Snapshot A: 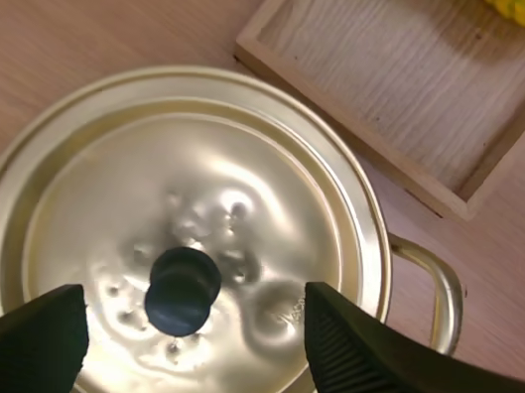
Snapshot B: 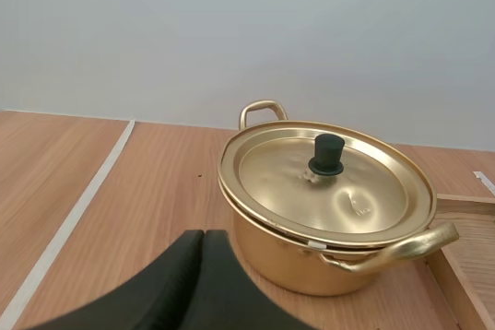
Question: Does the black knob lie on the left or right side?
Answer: right

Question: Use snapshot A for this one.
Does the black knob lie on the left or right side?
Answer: left

